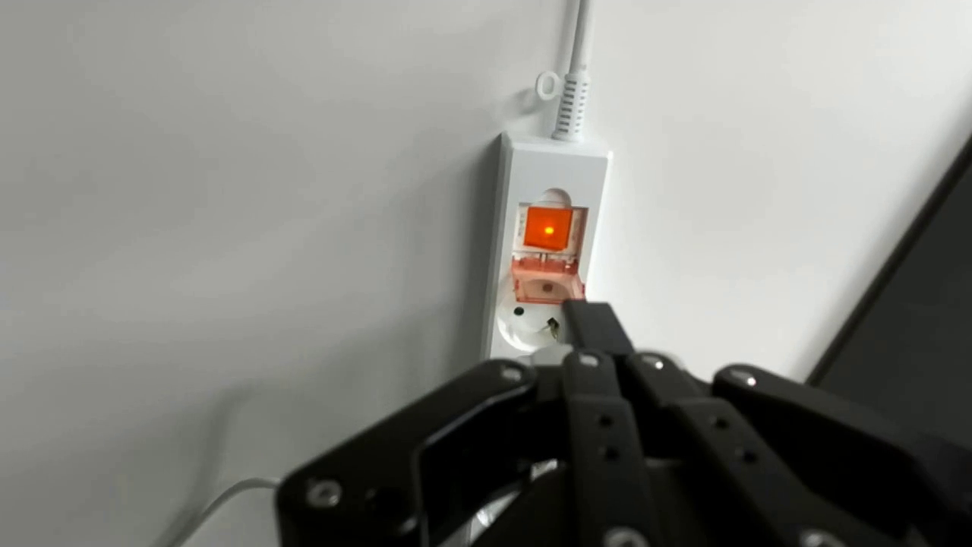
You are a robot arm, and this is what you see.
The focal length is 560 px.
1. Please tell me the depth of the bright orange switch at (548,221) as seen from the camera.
26.5 centimeters
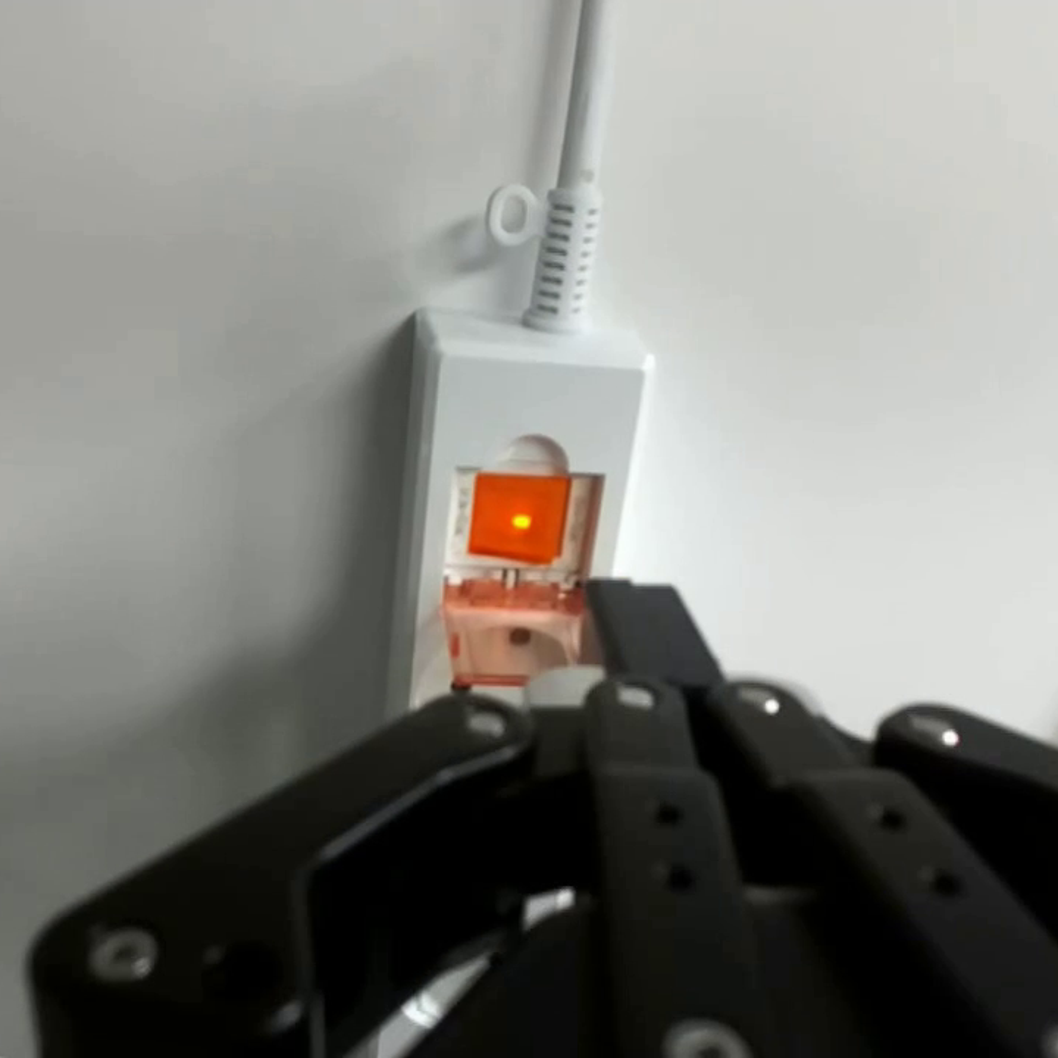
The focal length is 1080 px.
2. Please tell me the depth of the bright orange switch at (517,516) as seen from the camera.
24.0 centimeters
